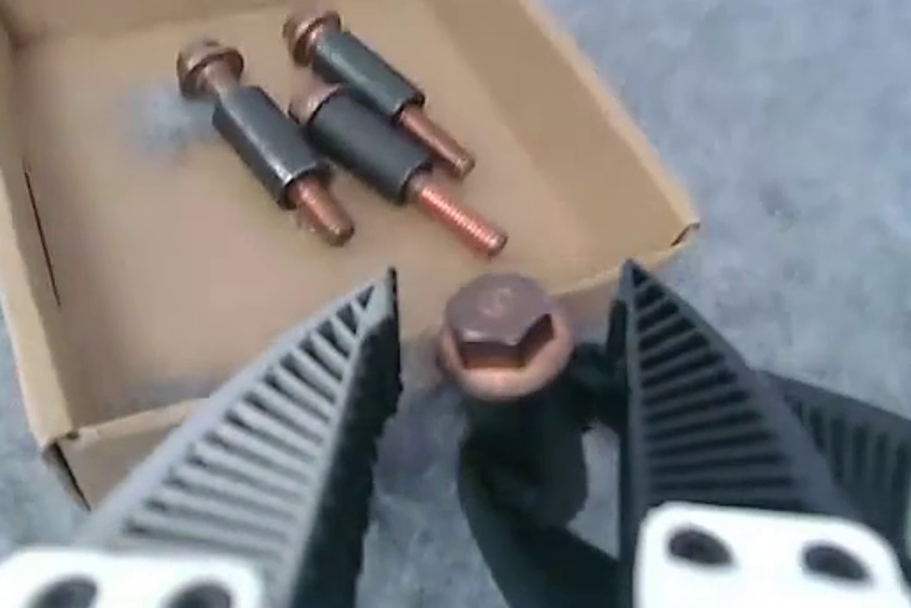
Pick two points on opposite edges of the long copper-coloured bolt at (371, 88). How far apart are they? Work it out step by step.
True size ≈ 7.4 cm
Opposite edges: (292, 16), (466, 175)
Size in pixels = √((466 − 292)² + (175 − 16)²) = 236 px
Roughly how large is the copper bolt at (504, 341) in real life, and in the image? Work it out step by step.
True size ≈ 2.0 cm
Opposite edges: (458, 290), (545, 385)
Size in pixels = √((545 − 458)² + (385 − 290)²) = 129 px
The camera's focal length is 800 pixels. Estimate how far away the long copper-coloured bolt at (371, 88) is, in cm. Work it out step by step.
Depth = focal length × true size ÷ size in pixels = 800 × 7.4 ÷ 236 = 25.1 cm
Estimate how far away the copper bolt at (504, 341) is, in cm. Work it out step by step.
Depth = focal length × true size ÷ size in pixels = 800 × 2.0 ÷ 129 = 12.4 cm
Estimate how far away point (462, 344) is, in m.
0.124
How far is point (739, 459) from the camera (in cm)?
8.6
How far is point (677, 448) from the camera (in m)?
0.089
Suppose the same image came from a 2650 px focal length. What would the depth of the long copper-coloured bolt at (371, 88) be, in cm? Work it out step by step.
Depth = focal length × true size ÷ size in pixels = 2650 × 7.4 ÷ 236 = 83.1 cm
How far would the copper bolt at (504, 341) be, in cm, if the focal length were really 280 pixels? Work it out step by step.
Depth = focal length × true size ÷ size in pixels = 280 × 2.0 ÷ 129 = 4.3 cm
